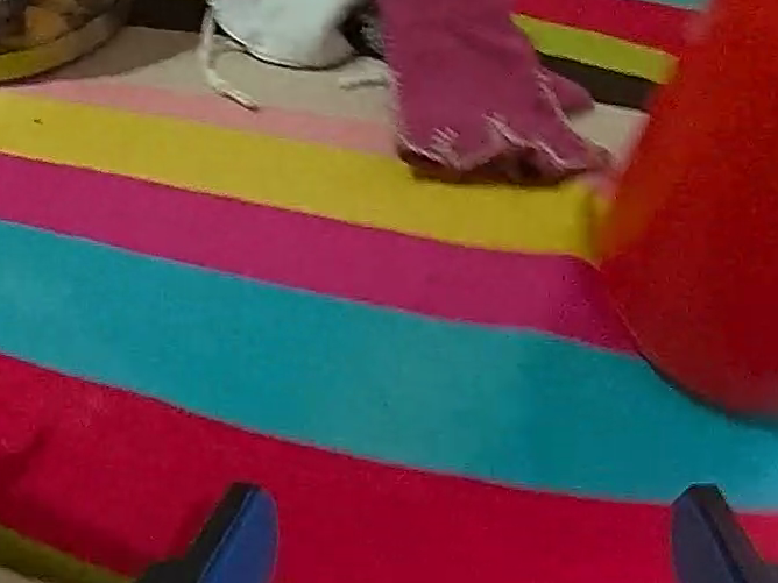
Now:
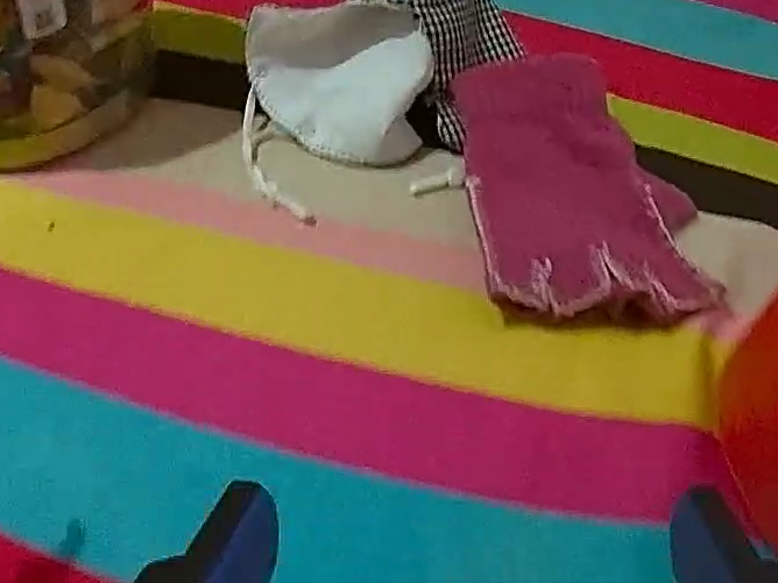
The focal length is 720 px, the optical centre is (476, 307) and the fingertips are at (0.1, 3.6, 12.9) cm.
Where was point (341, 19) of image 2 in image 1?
out of view
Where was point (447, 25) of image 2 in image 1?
out of view
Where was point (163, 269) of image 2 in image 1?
[133, 148]
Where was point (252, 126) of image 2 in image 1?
[210, 41]
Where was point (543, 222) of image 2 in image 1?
[448, 102]
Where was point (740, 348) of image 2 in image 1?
[615, 196]
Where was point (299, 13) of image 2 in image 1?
out of view
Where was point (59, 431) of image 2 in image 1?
[43, 269]
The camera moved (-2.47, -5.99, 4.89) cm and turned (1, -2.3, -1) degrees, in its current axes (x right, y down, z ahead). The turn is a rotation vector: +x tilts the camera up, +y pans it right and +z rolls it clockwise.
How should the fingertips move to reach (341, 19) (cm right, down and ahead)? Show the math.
Match in image 1: out of view, so can't triangulate
Depth ≈ 31.6 cm
Right of the camera ≈ -6.3 cm
Down from the camera ≈ -13.6 cm
From the fingertips = (right, down, depth) - fingertips = (-6.3, -13.6, 31.6) - (0.1, 3.6, 12.9) = (-6.4, -17.2, 18.7) cm
Between the fingers? no
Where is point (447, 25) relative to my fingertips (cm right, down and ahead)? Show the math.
Match in image 1: out of view, so can't triangulate
Depth ≈ 32.3 cm
Right of the camera ≈ -1.3 cm
Down from the camera ≈ -13.4 cm
From the fingertips = (right, down, depth) - fingertips = (-1.3, -13.4, 32.3) - (0.1, 3.6, 12.9) = (-1.4, -17.0, 19.4) cm
Between the fingers? no
